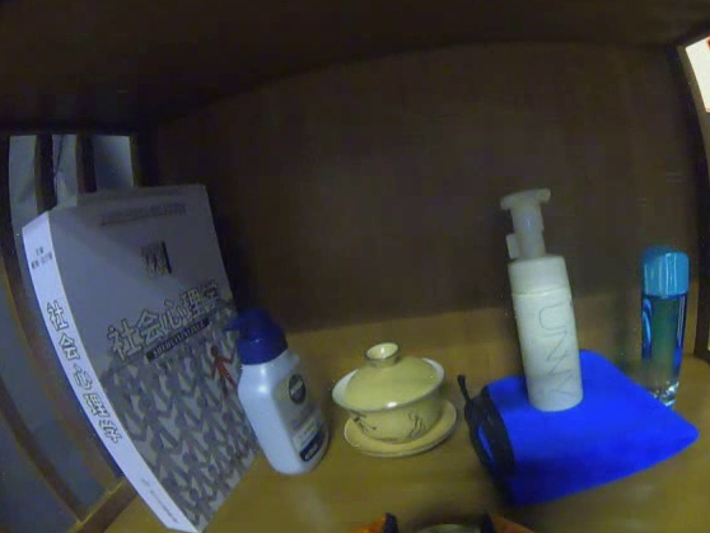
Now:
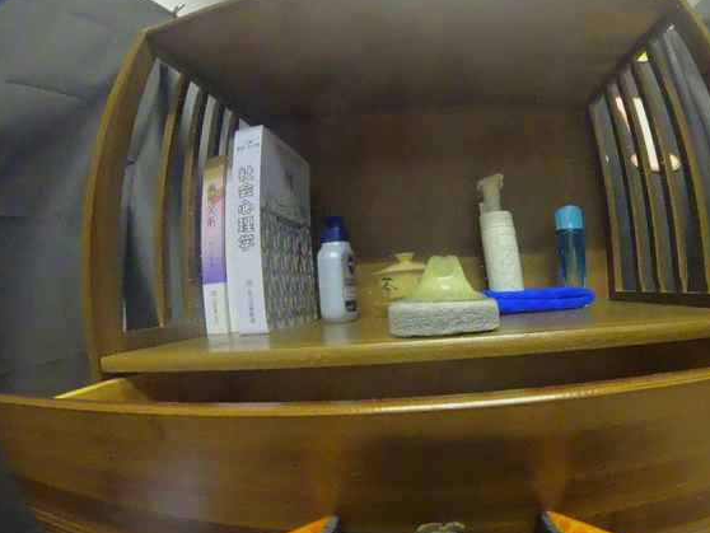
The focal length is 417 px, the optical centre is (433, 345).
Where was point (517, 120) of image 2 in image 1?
[563, 67]
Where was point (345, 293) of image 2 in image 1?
[296, 439]
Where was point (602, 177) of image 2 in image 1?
[704, 165]
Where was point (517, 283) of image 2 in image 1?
[571, 386]
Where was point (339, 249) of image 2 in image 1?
[269, 377]
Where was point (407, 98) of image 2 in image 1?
[363, 44]
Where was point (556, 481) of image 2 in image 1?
out of view
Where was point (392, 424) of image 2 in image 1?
out of view
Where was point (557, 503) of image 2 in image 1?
out of view
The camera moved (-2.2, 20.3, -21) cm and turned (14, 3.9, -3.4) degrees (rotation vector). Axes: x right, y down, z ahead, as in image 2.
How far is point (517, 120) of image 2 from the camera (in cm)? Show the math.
Same point in image 1: (563, 67)
Lens distortion: too large to triangulate
Estimated depth ≈ 54.9 cm
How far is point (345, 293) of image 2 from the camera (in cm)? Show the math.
Same point in image 1: (296, 439)
Lens distortion: too large to triangulate
Estimated depth ≈ 45.3 cm
